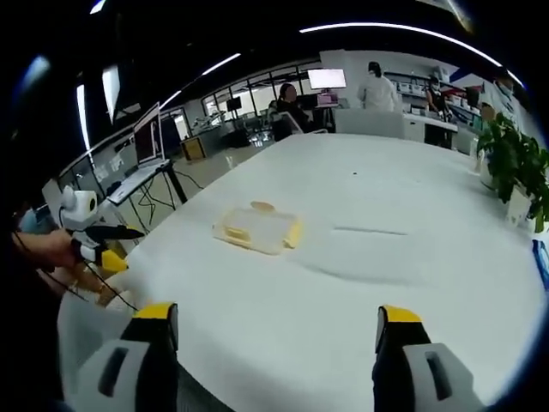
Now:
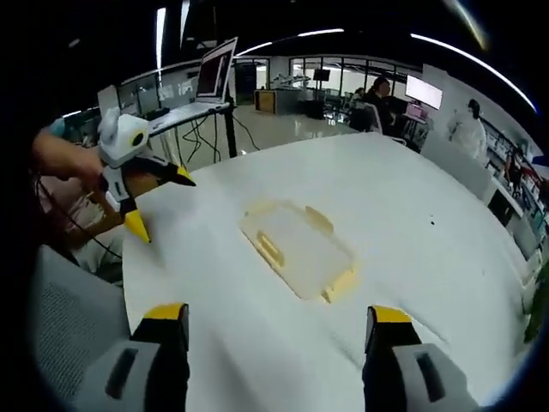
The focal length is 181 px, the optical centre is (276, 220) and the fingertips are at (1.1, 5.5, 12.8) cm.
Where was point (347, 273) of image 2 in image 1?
[294, 226]
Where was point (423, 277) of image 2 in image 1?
[357, 207]
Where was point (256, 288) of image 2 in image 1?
[238, 262]
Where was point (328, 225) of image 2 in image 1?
[269, 207]
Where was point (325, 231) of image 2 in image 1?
[270, 212]
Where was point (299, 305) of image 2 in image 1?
[271, 259]
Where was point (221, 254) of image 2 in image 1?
[205, 255]
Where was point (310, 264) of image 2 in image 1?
[268, 234]
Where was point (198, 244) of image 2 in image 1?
[186, 258]
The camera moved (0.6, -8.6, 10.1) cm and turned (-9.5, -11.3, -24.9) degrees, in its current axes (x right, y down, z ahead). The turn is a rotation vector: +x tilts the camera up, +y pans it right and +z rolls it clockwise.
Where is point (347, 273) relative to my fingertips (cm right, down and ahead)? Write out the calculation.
Match in image 1: (294, 226)
Lens distortion: too large to triangulate
Depth by eye: about 22.4 cm
Right of the camera: about 9.7 cm
Down from the camera: about 7.2 cm
From the fingertips = (right, down, depth) - fingertips = (9.7, 7.2, 22.4) - (1.1, 5.5, 12.8) = (8.6, 1.7, 9.6) cm
Between the fingers? no
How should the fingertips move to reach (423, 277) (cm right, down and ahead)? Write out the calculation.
Match in image 1: (357, 207)
Lens distortion: too large to triangulate
Depth by eye: about 21.7 cm
Right of the camera: about 24.6 cm
Down from the camera: about 9.5 cm
From the fingertips = (right, down, depth) - fingertips = (24.6, 9.5, 21.7) - (1.1, 5.5, 12.8) = (23.5, 4.0, 8.9) cm
Between the fingers? no
